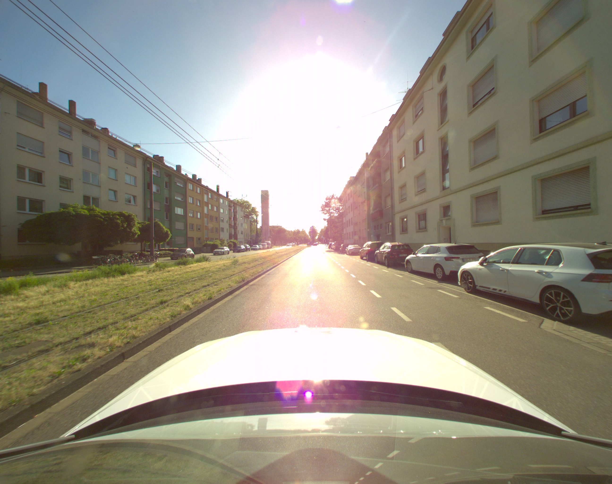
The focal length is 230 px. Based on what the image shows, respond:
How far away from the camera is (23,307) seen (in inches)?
231

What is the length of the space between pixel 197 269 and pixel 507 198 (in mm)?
17263

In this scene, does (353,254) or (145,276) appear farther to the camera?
(353,254)

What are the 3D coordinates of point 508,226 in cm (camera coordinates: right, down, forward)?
(912, -67, 1056)

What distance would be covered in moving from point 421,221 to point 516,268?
15.3 meters

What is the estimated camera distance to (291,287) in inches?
339

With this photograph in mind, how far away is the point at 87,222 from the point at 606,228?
32.0 meters

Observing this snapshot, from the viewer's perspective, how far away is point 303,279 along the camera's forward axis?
10.4 meters

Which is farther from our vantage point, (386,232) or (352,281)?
(386,232)

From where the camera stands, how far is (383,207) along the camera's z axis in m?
28.5

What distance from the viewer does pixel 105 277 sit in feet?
33.0

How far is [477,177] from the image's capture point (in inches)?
489

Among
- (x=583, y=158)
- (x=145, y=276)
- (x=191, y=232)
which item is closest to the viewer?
(x=583, y=158)

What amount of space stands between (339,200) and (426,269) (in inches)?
2528

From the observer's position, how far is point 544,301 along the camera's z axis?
4.59m

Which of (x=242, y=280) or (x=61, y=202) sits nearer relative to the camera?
(x=242, y=280)

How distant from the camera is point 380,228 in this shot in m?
30.2

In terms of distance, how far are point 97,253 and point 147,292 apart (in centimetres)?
2393

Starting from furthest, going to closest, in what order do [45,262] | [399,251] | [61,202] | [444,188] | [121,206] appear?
[121,206] > [61,202] > [45,262] > [444,188] > [399,251]

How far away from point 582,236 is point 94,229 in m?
31.1

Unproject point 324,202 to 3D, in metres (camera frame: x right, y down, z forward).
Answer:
(4.46, -12.28, 73.99)

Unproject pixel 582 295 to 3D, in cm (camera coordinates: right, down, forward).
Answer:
(470, 93, 396)

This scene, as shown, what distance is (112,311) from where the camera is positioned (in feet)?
17.8
